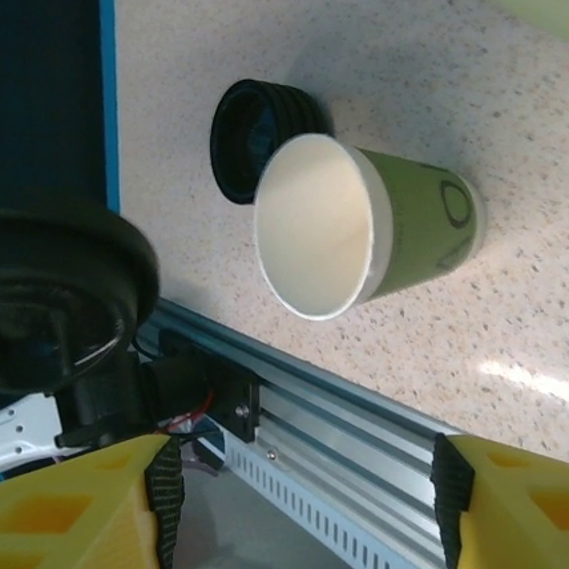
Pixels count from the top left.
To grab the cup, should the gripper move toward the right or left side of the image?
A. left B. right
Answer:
B
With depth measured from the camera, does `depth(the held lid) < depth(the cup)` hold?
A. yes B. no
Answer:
A
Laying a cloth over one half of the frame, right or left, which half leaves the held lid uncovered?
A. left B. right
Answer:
B
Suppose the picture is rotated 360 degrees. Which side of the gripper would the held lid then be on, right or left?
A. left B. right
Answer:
A
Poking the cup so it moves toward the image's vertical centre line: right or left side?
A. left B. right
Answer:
B
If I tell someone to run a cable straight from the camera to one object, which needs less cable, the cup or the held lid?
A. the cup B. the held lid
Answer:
B
